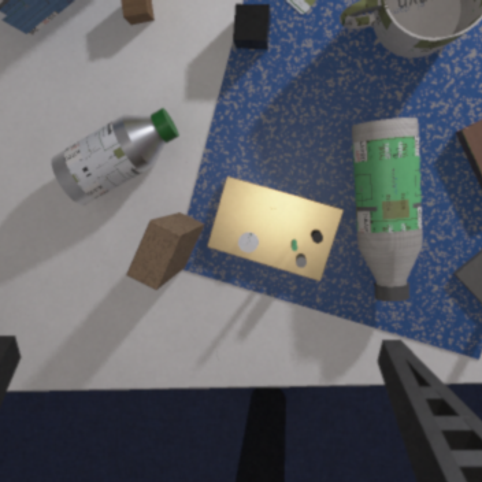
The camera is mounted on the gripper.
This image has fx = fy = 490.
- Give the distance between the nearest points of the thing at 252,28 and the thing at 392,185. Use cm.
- 10.6 cm
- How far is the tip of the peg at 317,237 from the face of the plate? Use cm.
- 3.2 cm
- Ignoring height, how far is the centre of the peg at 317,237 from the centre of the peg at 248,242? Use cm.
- 6.4 cm
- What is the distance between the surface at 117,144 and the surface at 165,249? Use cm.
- 11.8 cm
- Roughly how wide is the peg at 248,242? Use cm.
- 1.9 cm
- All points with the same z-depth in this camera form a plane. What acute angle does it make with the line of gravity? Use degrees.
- 81 deg
